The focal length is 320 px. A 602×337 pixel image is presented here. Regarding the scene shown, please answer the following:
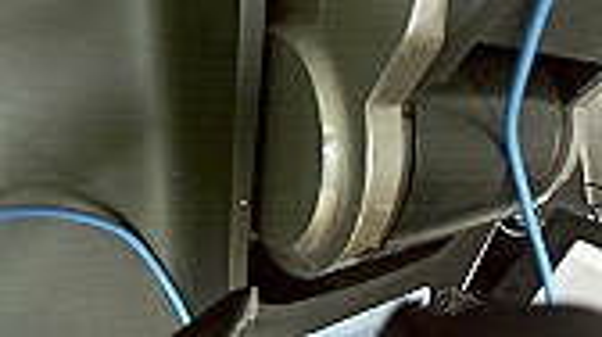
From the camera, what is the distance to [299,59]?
12.0 cm

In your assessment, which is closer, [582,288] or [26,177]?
[26,177]

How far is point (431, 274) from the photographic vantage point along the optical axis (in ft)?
1.03

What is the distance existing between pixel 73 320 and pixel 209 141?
0.11 meters

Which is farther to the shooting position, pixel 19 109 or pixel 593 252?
pixel 593 252

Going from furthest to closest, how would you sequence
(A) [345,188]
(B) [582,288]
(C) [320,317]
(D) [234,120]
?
(B) [582,288], (C) [320,317], (D) [234,120], (A) [345,188]

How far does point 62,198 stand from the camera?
0.14 meters

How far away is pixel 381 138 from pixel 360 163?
11 millimetres

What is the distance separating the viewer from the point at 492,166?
142mm

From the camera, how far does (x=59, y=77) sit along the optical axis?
132 mm

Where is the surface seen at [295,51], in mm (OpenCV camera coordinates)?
(0, -47, 121)

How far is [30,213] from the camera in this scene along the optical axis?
0.445 feet

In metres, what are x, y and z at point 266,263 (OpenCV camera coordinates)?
(-0.020, 0.058, 0.217)

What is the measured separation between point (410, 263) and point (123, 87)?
22.5 centimetres

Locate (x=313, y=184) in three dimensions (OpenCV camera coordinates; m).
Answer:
(0.006, 0.003, 0.121)

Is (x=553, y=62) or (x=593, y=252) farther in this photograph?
(x=593, y=252)

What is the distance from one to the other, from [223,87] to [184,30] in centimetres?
3.1

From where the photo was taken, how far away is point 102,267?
0.519ft

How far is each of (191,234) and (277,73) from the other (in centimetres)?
9.5

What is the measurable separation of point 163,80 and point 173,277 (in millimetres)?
105

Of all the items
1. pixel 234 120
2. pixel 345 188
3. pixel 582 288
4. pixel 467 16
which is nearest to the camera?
pixel 467 16

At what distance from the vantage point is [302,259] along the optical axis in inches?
5.66

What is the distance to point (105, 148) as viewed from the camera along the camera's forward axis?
14.6cm
